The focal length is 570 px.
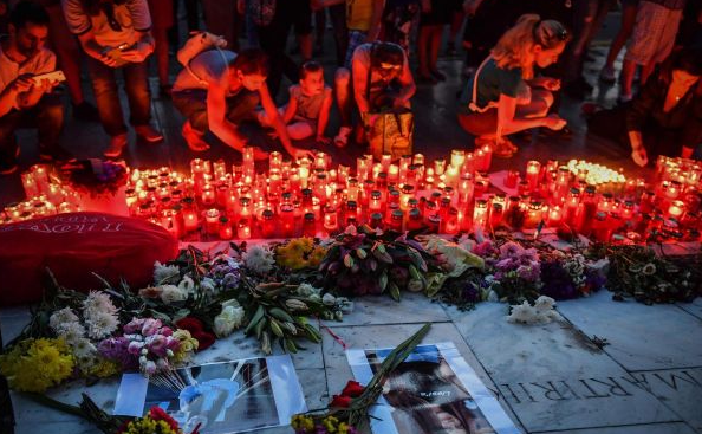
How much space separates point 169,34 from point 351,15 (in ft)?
9.72

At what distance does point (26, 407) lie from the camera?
2215 mm

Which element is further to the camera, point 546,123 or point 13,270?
point 546,123

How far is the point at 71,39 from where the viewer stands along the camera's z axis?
5.08m

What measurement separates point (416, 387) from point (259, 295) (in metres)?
0.88

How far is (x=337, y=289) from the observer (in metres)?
2.96

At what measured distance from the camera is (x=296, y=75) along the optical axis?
588cm

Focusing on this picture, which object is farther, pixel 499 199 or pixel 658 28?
pixel 658 28

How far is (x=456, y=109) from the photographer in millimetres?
6176

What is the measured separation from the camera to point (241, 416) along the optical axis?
2190 mm

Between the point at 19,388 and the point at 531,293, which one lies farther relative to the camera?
the point at 531,293

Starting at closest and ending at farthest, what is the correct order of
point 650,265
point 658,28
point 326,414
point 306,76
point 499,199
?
point 326,414, point 650,265, point 499,199, point 306,76, point 658,28

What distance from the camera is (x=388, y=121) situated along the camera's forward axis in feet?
15.0

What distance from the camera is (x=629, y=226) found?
3863mm

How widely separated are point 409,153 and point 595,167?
143 centimetres

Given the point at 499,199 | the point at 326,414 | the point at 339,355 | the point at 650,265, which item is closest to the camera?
the point at 326,414

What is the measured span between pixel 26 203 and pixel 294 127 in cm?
229

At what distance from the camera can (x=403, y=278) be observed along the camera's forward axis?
3006 millimetres

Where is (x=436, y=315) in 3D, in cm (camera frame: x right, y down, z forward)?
(43, 49, 289)

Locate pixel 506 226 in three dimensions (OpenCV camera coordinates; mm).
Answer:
(1030, 63, 3808)

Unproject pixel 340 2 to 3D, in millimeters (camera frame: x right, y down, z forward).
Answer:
(-101, -2127, 5691)

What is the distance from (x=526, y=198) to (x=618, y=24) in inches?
326

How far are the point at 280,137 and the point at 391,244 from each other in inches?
78.3
